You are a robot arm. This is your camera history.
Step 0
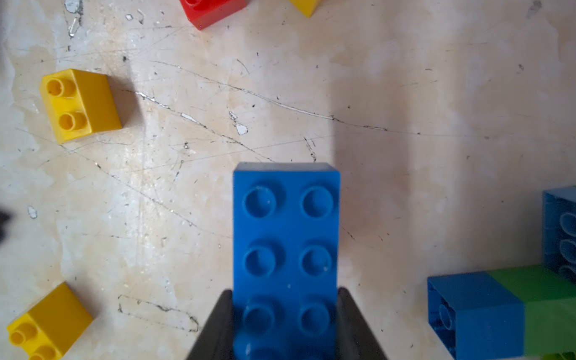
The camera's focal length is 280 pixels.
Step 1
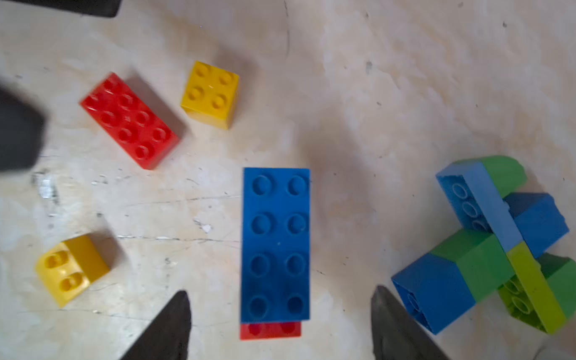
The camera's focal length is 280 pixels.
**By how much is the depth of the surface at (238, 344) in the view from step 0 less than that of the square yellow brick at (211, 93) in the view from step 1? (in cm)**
9.8

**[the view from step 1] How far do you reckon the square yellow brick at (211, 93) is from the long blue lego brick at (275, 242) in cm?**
10.8

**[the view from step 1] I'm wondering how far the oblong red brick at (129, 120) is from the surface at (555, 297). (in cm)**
33.7

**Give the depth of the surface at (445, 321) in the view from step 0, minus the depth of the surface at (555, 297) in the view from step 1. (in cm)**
-4.2

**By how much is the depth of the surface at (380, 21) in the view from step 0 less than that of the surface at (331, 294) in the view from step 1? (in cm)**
7.4

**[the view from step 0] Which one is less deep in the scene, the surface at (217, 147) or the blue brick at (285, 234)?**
blue brick at (285, 234)

